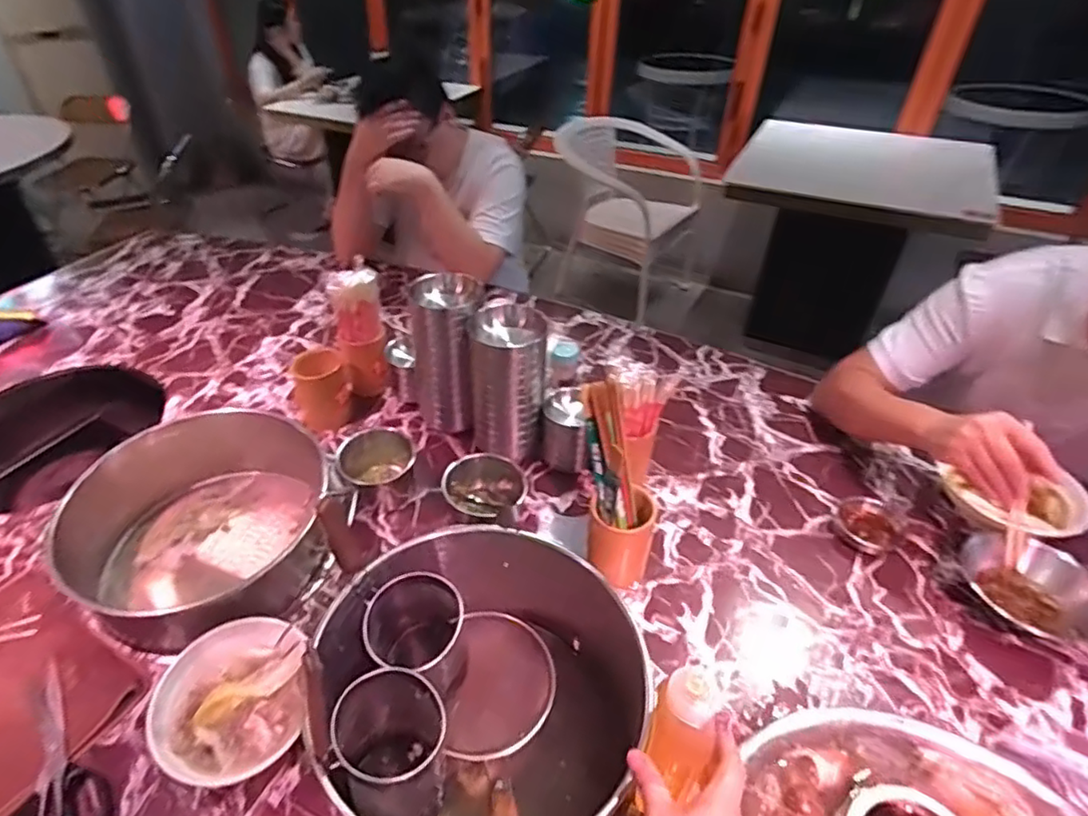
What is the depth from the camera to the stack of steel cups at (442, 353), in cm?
102.1
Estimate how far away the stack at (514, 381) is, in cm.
96.8
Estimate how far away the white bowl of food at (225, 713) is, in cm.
69.2
